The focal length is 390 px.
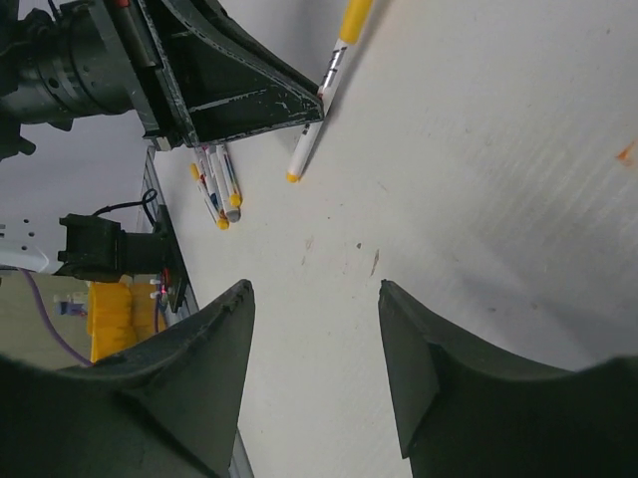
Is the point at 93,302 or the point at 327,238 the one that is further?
the point at 93,302

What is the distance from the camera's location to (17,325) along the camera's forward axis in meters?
2.663

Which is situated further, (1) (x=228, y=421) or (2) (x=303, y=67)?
(2) (x=303, y=67)

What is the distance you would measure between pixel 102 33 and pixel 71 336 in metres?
3.170

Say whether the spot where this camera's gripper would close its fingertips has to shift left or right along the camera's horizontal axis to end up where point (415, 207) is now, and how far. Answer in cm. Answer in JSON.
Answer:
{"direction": "right", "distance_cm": 4.7}

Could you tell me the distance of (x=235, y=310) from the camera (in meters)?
0.113

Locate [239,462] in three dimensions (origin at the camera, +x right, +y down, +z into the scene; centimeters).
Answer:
(-7.3, 19.9, 34.7)

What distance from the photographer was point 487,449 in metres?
0.060

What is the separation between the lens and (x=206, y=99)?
228 mm

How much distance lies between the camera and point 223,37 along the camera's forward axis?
0.211 metres

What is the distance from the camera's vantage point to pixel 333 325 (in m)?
0.237

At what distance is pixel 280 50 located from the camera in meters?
0.311

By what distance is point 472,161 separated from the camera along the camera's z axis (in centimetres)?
16.1

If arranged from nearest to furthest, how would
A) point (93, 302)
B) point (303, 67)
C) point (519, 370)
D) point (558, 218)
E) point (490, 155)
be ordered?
point (519, 370) → point (558, 218) → point (490, 155) → point (303, 67) → point (93, 302)

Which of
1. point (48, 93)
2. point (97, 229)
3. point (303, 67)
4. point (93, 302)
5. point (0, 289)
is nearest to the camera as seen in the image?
point (48, 93)

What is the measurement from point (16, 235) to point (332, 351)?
0.431m

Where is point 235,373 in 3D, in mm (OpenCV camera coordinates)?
(-25, 39, 114)

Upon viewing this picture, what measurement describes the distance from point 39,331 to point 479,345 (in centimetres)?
334.5

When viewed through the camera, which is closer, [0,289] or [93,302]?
[93,302]

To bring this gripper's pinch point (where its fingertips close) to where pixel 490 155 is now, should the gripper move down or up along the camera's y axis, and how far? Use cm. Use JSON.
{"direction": "up", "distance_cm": 5.2}

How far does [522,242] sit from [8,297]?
350.1 centimetres

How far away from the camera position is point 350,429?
0.220 meters

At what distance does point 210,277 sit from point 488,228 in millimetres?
336

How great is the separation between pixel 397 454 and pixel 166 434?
0.159m

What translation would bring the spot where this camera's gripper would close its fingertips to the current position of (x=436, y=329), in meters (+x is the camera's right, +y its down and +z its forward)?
(0.030, 0.004, -0.055)

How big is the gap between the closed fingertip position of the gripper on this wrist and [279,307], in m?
0.152

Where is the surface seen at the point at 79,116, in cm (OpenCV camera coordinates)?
(-15.6, -8.1, 24.8)
